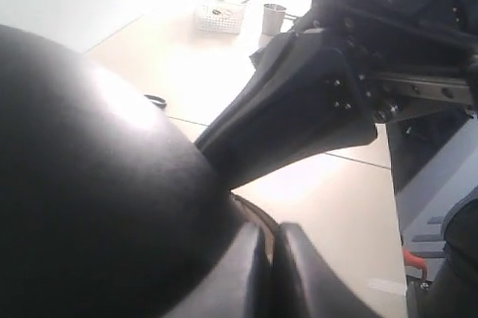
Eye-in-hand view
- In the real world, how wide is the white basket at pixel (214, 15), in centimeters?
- Around 7.2 cm across.
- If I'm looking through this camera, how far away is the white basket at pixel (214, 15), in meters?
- The camera is 1.190 m from the white basket at pixel (214, 15).
